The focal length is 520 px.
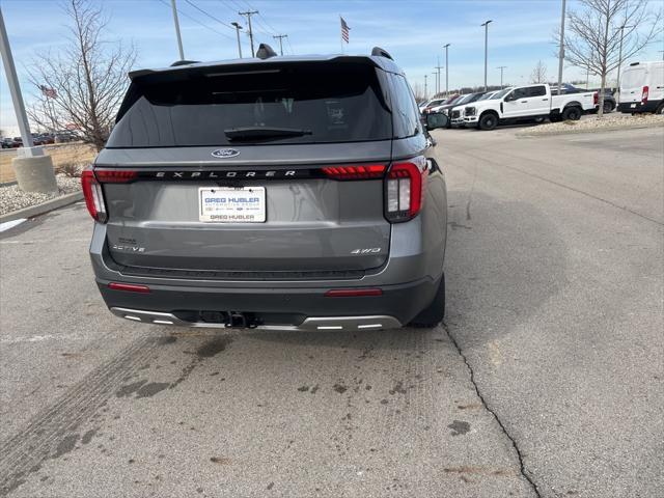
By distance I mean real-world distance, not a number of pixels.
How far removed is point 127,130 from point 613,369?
317 centimetres

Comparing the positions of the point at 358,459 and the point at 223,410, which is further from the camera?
the point at 223,410

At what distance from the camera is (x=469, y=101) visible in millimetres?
32531

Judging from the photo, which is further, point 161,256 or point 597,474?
point 161,256

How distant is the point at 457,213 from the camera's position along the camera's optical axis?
7.70 m

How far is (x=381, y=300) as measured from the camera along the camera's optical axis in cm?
266

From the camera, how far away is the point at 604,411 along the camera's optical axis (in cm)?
273

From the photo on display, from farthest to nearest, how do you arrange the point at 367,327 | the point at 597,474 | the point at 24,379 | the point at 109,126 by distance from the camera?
the point at 109,126, the point at 24,379, the point at 367,327, the point at 597,474

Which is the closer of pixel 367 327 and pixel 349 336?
pixel 367 327

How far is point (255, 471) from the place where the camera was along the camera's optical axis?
2.42m

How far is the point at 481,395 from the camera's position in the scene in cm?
293

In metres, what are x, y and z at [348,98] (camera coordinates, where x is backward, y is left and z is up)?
(-2.75, -0.08, 0.80)

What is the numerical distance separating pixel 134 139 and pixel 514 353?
8.74 ft

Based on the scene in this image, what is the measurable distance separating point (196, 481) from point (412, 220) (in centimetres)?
161

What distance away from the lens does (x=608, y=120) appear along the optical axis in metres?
23.2

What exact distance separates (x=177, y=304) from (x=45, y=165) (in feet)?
30.7

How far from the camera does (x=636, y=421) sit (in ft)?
8.60

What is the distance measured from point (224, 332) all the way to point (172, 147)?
5.42ft

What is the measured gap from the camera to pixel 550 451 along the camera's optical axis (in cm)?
245

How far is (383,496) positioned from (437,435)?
50 centimetres

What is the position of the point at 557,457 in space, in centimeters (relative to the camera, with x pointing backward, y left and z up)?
(-241, -104, -96)

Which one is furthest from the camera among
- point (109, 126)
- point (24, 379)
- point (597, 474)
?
point (109, 126)

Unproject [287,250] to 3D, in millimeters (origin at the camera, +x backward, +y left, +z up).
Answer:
(-2639, 223, -8)
